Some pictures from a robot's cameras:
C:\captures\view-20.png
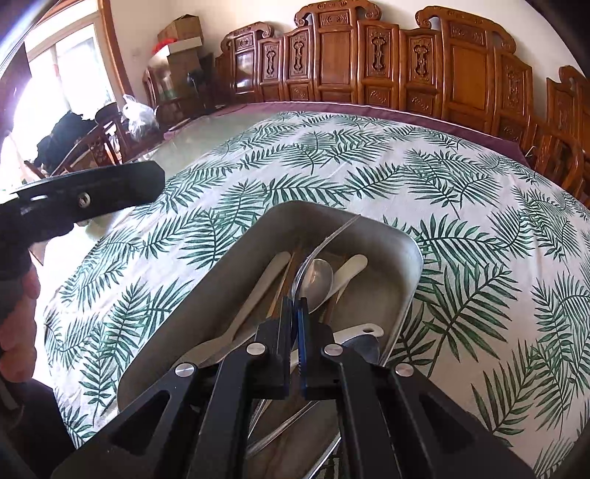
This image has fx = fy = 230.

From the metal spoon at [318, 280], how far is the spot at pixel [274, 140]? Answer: ~14.5 inches
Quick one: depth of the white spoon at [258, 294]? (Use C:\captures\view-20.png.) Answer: ~7.1 inches
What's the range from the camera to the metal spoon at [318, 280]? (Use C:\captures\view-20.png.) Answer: ~6.2 inches
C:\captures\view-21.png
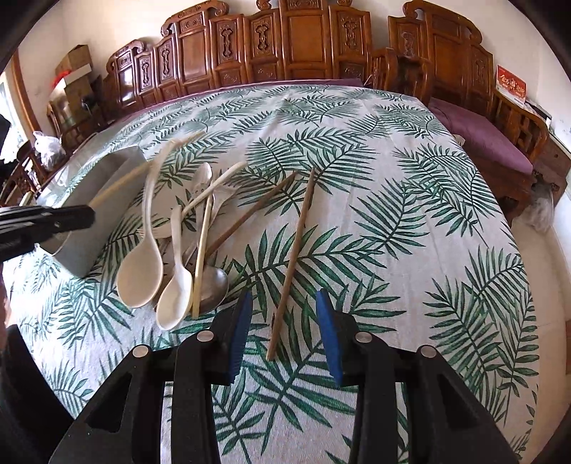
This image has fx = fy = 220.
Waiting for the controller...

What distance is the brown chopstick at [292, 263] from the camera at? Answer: ~6.9 inches
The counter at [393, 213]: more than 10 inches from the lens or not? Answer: no
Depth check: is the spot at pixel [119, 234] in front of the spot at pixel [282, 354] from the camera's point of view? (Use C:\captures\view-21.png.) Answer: no
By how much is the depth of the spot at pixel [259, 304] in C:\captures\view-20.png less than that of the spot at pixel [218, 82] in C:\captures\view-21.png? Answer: 34.3 inches
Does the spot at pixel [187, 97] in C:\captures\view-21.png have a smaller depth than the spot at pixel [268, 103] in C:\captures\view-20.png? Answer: yes
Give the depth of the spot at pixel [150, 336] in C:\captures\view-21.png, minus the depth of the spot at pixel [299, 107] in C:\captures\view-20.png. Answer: -34.1 inches
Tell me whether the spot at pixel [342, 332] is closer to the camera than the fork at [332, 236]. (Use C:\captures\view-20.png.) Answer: yes
